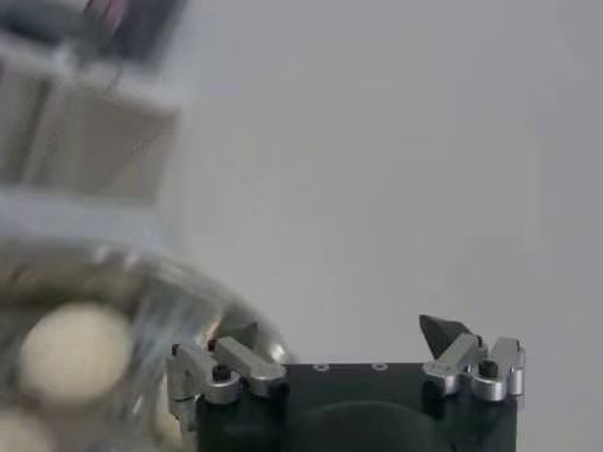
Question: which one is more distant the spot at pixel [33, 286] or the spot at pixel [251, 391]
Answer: spot at pixel [33, 286]

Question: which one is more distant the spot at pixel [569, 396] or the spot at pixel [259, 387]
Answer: spot at pixel [569, 396]

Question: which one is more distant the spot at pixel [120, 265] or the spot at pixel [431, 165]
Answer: spot at pixel [431, 165]

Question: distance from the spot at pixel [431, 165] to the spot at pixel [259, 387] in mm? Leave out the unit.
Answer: 392

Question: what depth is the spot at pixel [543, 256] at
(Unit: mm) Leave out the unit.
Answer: 394

